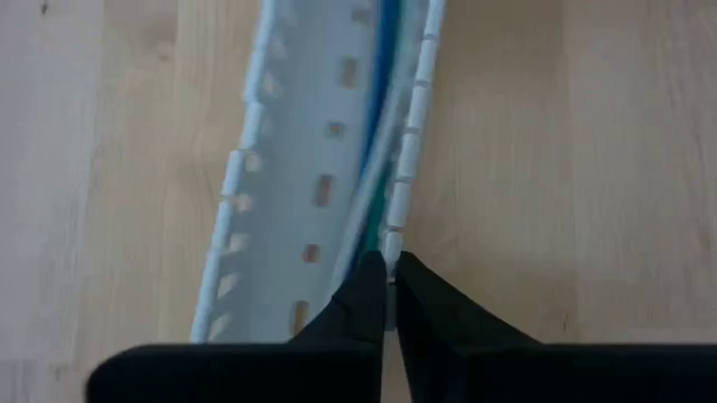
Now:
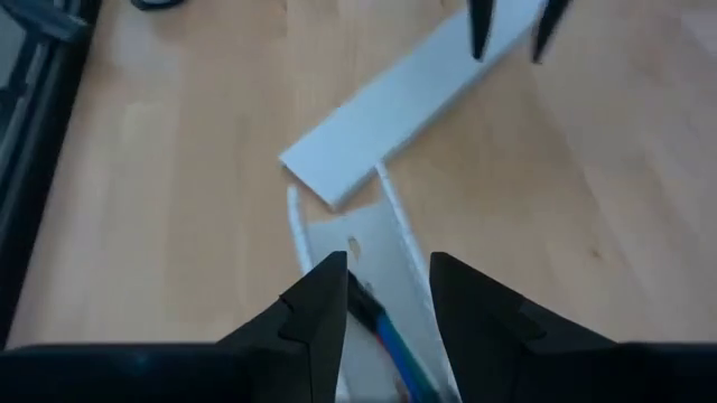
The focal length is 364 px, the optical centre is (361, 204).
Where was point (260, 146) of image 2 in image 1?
out of view
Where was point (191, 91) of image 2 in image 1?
out of view
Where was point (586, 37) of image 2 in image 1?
out of view
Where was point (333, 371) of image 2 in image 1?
on the gripper
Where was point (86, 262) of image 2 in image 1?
out of view
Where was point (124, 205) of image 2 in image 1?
out of view
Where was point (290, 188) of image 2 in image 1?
out of view
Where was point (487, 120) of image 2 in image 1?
out of view
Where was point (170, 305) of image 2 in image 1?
out of view
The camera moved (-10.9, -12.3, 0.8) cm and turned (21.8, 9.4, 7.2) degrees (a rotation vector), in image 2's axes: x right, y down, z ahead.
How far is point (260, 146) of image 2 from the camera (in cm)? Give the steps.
Match in image 1: out of view, so can't triangulate
Depth ≈ 24.6 cm
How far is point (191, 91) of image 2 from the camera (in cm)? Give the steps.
Match in image 1: out of view, so can't triangulate
Depth ≈ 27.2 cm
